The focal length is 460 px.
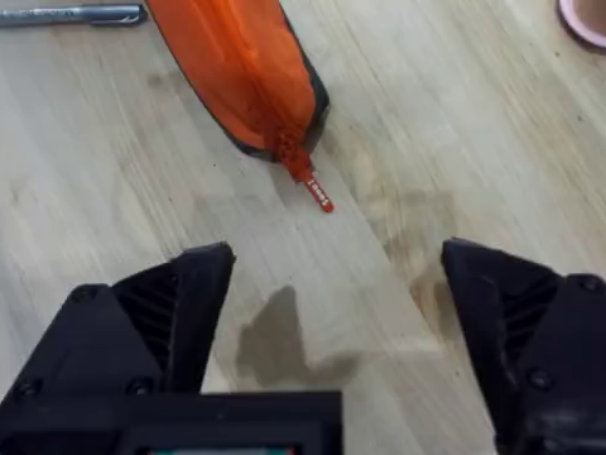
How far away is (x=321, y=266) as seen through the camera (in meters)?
0.321

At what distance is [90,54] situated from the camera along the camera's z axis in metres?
0.362

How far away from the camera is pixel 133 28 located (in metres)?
0.364

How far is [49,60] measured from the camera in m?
0.364

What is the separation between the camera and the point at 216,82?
281 millimetres

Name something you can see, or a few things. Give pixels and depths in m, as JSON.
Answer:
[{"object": "bag", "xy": [241, 70], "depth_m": 0.262}]

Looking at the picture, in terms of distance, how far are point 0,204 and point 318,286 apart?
236mm

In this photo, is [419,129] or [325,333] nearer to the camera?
[325,333]

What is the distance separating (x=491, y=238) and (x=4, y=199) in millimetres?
348

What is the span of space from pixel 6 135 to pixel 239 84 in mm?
202

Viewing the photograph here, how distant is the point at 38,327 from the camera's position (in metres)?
0.328

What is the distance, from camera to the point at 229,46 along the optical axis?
26.0cm

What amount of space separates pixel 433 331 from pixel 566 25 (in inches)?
10.05

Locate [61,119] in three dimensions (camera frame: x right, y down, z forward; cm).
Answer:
(-17.9, -8.0, 35.4)

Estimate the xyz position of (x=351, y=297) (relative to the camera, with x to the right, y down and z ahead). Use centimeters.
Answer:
(3.4, 4.8, 31.6)

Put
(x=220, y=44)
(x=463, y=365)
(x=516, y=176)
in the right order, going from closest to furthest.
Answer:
1. (x=220, y=44)
2. (x=463, y=365)
3. (x=516, y=176)

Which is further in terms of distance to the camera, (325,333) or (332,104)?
(332,104)

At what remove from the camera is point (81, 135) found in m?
0.351
